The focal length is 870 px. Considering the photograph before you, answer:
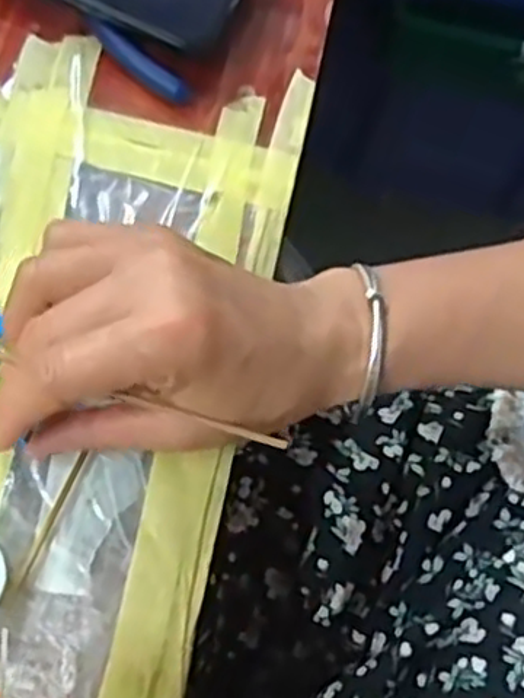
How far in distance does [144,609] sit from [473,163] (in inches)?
41.49

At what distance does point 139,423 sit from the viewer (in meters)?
0.295

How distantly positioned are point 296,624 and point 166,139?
0.224 m

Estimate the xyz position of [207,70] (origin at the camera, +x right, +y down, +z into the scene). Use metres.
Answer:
(-0.026, -0.127, 0.400)

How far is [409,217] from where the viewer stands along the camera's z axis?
133.0 centimetres

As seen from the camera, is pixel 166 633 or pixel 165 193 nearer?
pixel 166 633

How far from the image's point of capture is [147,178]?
37.5cm

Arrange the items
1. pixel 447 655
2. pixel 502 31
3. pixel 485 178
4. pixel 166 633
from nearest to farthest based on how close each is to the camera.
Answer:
pixel 166 633 → pixel 447 655 → pixel 502 31 → pixel 485 178

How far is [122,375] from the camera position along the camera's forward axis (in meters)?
0.267

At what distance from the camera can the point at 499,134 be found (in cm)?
120.0

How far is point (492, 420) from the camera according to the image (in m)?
0.428

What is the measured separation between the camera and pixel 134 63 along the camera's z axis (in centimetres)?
39.2

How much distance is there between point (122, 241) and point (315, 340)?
0.248 feet

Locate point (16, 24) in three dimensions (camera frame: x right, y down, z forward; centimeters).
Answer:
(-11.6, -15.3, 40.3)

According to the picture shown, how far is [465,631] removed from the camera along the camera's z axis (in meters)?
0.351

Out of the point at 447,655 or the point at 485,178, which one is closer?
the point at 447,655

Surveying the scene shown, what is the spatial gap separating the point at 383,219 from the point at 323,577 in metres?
1.024

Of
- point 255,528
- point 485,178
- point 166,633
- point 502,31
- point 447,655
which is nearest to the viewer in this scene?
point 166,633

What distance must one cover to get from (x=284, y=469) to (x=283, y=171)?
0.133 m

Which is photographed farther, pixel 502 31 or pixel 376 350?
pixel 502 31

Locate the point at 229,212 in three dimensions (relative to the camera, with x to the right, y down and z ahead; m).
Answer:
(-0.015, -0.059, 0.376)

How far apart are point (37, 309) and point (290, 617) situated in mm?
190

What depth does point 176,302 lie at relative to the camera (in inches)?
10.60
